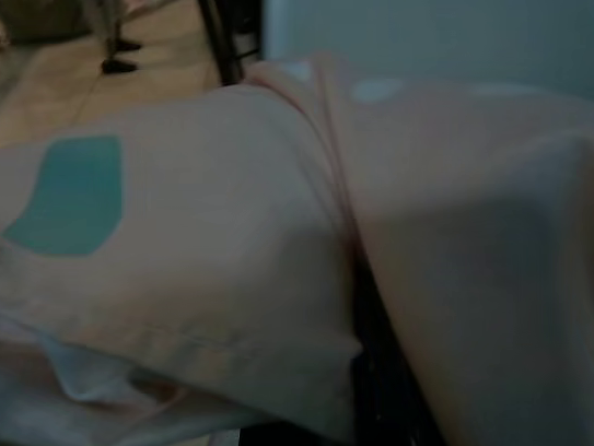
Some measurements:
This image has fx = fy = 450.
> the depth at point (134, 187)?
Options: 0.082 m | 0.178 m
0.082 m
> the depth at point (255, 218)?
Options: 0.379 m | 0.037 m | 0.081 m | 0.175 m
0.081 m
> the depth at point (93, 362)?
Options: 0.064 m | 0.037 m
0.064 m
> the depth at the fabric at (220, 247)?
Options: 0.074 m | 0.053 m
0.074 m
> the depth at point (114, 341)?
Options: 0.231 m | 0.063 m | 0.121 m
0.063 m
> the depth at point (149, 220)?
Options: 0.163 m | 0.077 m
0.077 m
